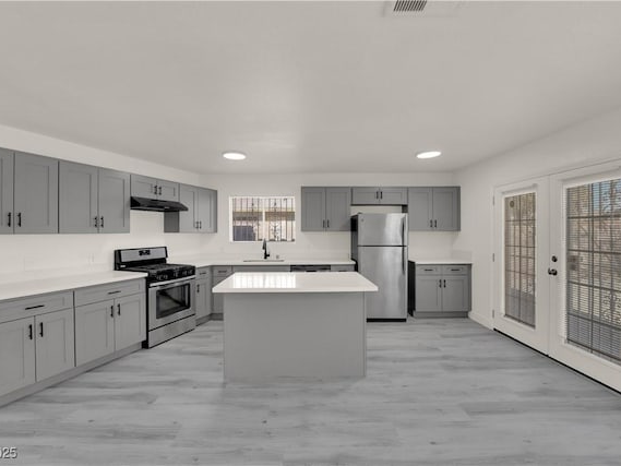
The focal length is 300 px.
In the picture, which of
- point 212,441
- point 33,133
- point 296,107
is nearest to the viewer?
point 212,441

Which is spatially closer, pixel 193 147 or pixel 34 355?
pixel 34 355

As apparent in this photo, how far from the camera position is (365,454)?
6.28ft

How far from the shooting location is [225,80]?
2025mm

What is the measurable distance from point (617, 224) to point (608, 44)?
5.67ft

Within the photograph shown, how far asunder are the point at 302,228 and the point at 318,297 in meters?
2.49

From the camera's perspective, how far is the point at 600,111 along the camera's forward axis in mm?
2704

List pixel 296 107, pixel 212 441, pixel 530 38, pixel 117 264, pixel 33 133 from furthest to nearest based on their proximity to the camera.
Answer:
pixel 117 264
pixel 33 133
pixel 296 107
pixel 212 441
pixel 530 38

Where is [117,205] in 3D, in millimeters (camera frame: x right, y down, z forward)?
(-2436, -344, 3732)

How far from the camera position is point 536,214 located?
356 cm

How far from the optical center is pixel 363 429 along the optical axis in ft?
7.06

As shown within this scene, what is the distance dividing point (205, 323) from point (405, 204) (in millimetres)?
3870

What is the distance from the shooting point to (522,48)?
5.62 feet

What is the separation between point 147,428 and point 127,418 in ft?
0.79

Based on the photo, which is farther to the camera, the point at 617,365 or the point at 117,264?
the point at 117,264

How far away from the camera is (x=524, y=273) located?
3844 millimetres

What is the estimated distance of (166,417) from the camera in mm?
2257

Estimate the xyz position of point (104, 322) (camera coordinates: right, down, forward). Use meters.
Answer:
(-2.17, 0.94, 3.11)

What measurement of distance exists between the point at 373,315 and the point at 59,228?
4213 millimetres

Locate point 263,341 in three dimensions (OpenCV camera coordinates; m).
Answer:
(-0.45, 1.04, 2.89)

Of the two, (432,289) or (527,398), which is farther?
(432,289)

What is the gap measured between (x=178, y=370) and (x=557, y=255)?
4151 mm

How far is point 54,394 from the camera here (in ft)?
8.38
